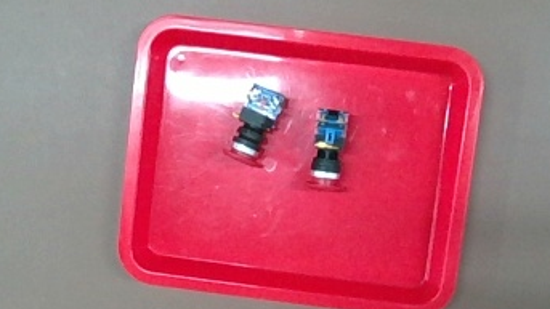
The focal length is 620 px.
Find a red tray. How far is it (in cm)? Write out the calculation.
Position in the image: (212, 223)
Edge pixels: (129, 145), (468, 186)
Span in pixels = √((468 − 129)² + (186 − 145)²) = 341 px
Actual span ≈ 33.2 cm
Distance from the camera = focal length × actual span ÷ span in pixels = 620 × 33.2 ÷ 341 = 60.4 cm
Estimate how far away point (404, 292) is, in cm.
62.7
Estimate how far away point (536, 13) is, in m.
0.61
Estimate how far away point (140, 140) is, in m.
0.61
